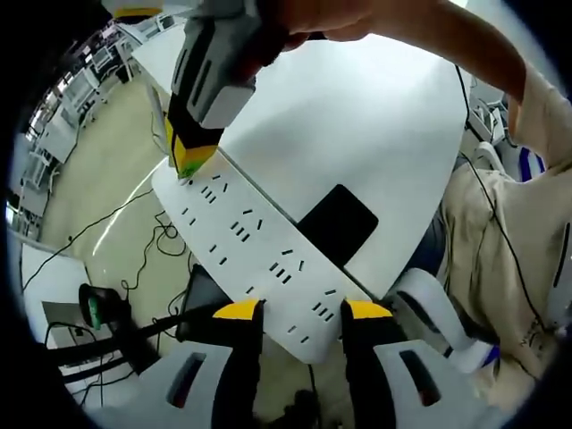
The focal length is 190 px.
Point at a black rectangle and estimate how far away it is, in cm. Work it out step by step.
Pixel: (339, 224)
Edges: (317, 204), (361, 246)
Apparent size = sqrt((361 - 317)**2 + (246 - 204)**2) = 61 px
Physical size ~ 5.0 cm
Distance from the camera = focal length * physical size / apparent size = 190 * 5.0 / 61 = 15.6 cm
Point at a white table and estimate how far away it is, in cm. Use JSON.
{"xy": [375, 117], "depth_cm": 19.2}
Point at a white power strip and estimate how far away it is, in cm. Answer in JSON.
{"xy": [260, 251], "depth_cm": 13.0}
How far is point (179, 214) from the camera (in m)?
0.14
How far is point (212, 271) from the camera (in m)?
0.13
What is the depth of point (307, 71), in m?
0.21
